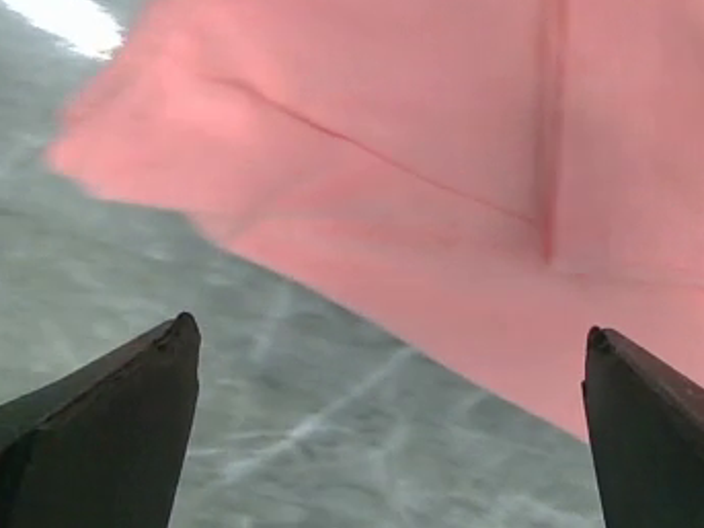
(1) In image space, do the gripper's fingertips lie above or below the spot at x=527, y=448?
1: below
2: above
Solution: 2
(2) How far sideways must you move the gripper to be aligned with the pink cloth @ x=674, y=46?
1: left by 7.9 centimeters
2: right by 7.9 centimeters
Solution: 2
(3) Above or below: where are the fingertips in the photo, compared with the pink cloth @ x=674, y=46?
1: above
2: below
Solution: 2
